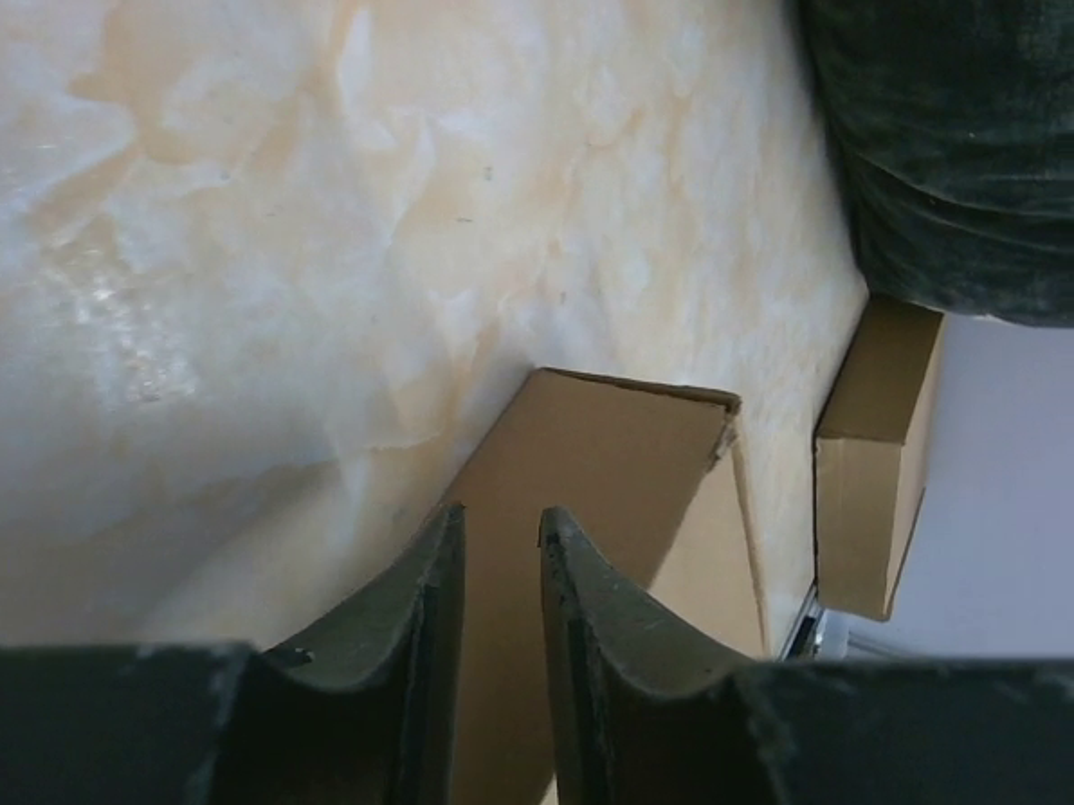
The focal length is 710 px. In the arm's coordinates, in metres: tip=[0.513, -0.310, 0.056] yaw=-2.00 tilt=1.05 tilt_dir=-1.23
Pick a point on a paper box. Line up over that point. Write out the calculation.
Paper box: pixel (615, 478)
Where the gripper would land: (399, 493)
Offset right in the picture: about 0.034 m
Offset up in the picture: about 0.003 m
Picture right, in the arm's axes = (cos(yaw), sin(yaw)) = (cos(-2.00), sin(-2.00)) = (-0.416, -0.909)
Picture up, in the arm's axes = (-sin(yaw), cos(yaw)) = (0.909, -0.416)
Move = offset right * picture right + offset up * picture up = 0.034 * (-0.416, -0.909) + 0.003 * (0.909, -0.416) = (-0.011, -0.032) m
Goal = tip + move = (0.513, -0.310) + (-0.011, -0.032) = (0.502, -0.342) m
Distance to move = sqrt((-0.011)^2 + (-0.032)^2) = 0.034 m
Lined up before the move (within 0.02 m)? 0.034 >= 0.02, so no
